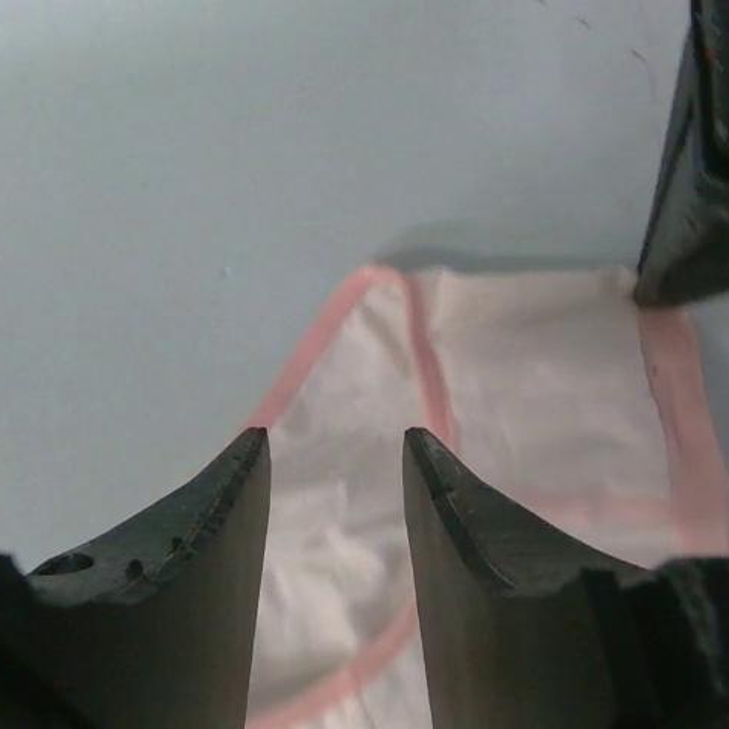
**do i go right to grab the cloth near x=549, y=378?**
Yes

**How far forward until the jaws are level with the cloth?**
The cloth lies ahead of the gripper tips, along the gripper axis, by 45 millimeters.

